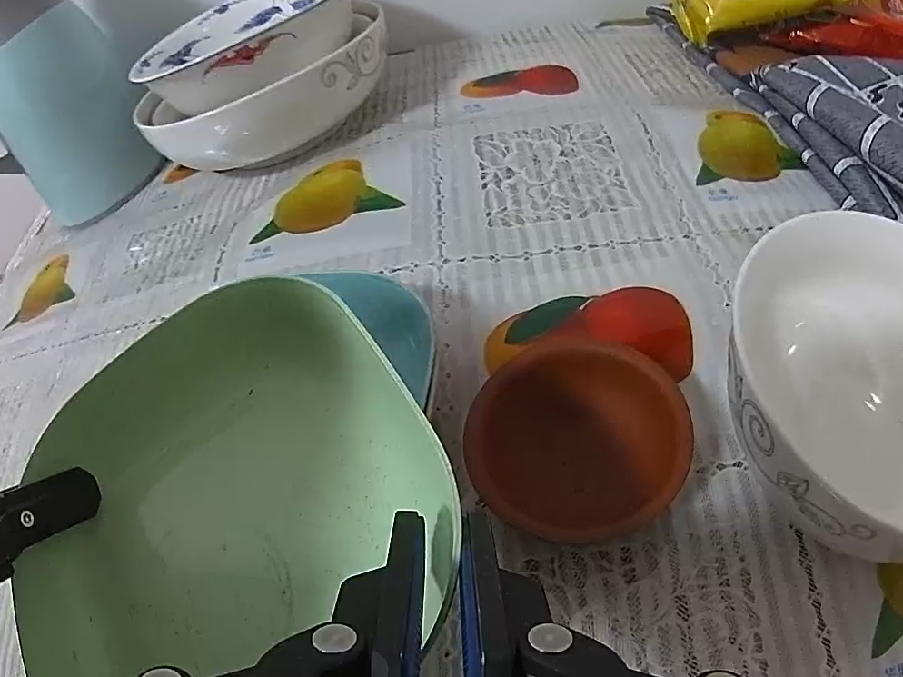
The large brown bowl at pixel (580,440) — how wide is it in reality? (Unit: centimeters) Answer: I'd say 7.3 centimeters.
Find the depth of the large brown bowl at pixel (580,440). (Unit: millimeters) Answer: Approximately 184 millimeters.
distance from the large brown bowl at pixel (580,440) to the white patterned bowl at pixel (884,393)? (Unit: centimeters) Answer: It comes to 13.0 centimeters.
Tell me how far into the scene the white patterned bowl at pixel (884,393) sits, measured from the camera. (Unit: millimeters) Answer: About 171 millimeters.
